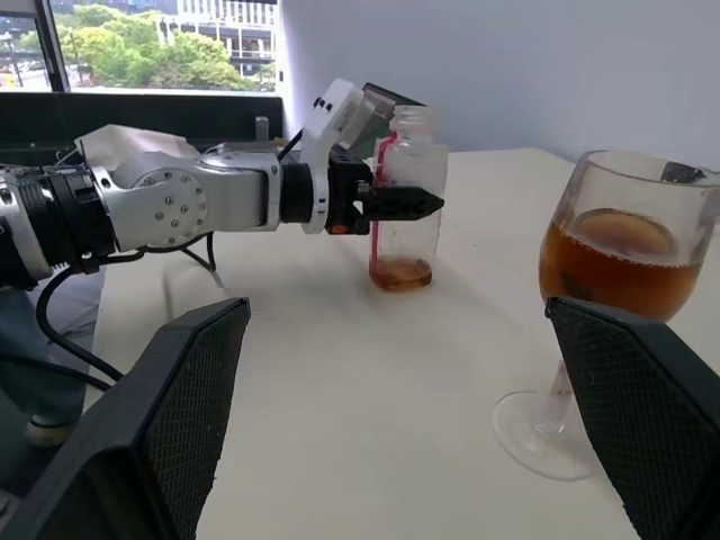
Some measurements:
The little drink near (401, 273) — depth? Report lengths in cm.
It's roughly 41.6 cm from the lens.
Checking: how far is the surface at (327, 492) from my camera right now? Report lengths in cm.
Roughly 25.0 cm.
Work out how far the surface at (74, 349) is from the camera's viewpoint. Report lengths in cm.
I'd say 32.3 cm.
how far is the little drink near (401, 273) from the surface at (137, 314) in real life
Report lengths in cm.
Around 23.1 cm, point to point.
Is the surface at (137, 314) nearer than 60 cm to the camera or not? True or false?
True.
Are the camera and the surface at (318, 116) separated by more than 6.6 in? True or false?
True.
